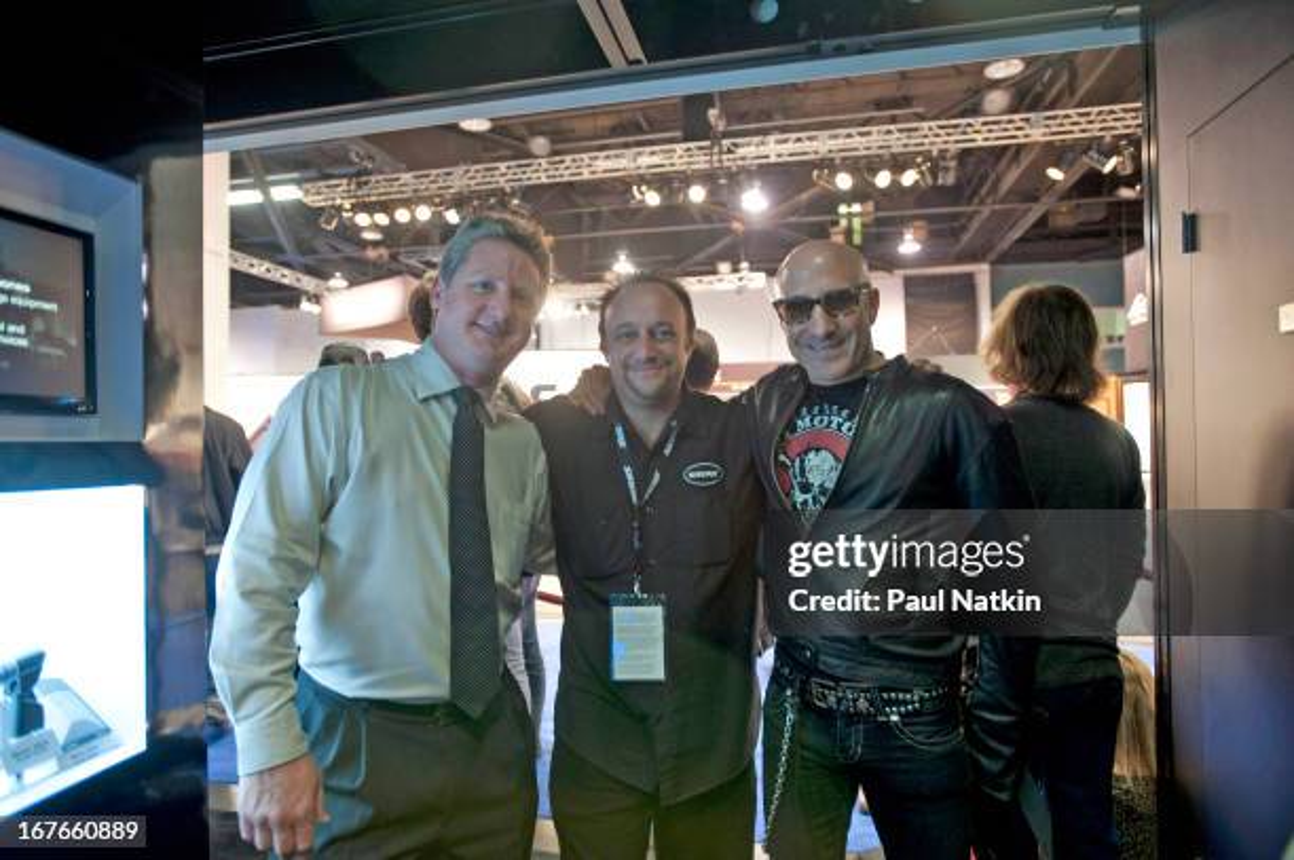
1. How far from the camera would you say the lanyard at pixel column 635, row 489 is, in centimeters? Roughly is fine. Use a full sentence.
Along the camera's viewing axis, the lanyard at pixel column 635, row 489 is 128 centimeters out.
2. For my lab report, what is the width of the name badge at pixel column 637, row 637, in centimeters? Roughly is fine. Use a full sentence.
Side to side, the width of the name badge at pixel column 637, row 637 is about 7 centimeters.
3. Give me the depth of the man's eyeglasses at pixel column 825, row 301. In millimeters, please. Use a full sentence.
The camera is separated from the man's eyeglasses at pixel column 825, row 301 by 1262 millimeters.
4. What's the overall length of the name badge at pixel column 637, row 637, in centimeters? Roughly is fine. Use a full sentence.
The span of the name badge at pixel column 637, row 637 along its longest direction is 12 centimeters.
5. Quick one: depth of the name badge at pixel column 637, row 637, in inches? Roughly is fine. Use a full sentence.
The distance from the camera to the name badge at pixel column 637, row 637 is 49 inches.
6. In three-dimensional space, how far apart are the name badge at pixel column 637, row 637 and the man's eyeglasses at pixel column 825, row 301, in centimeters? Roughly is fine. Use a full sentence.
The actual distance between the name badge at pixel column 637, row 637 and the man's eyeglasses at pixel column 825, row 301 is close to 57 centimeters.
